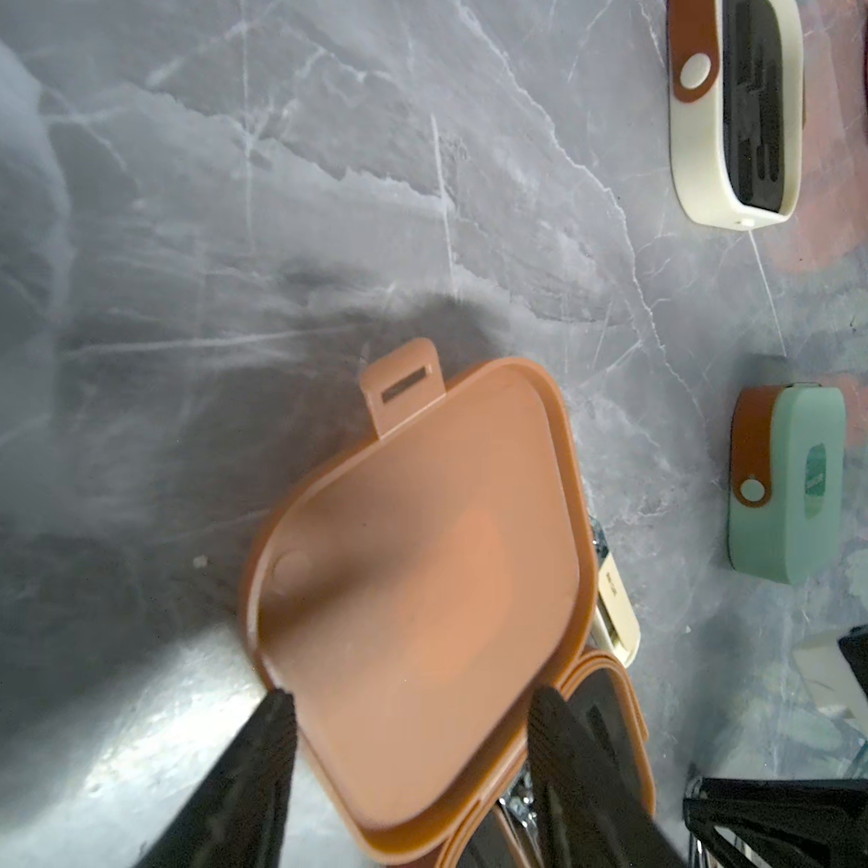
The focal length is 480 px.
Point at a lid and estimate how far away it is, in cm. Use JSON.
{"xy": [417, 594], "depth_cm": 13.0}
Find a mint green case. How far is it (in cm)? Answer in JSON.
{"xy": [784, 534], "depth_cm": 26.5}
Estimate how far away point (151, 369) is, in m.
0.101
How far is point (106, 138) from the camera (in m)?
0.094
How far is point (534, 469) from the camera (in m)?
0.152
